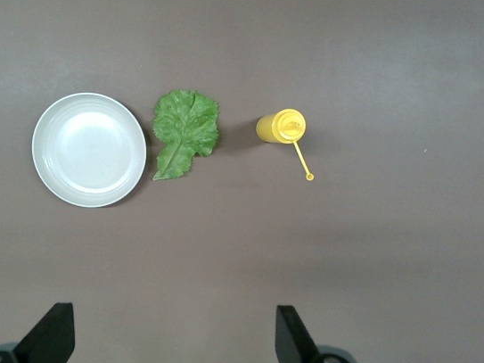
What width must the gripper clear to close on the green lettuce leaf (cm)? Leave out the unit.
10.9

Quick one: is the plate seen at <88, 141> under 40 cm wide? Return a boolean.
True

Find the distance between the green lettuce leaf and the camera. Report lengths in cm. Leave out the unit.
59.3

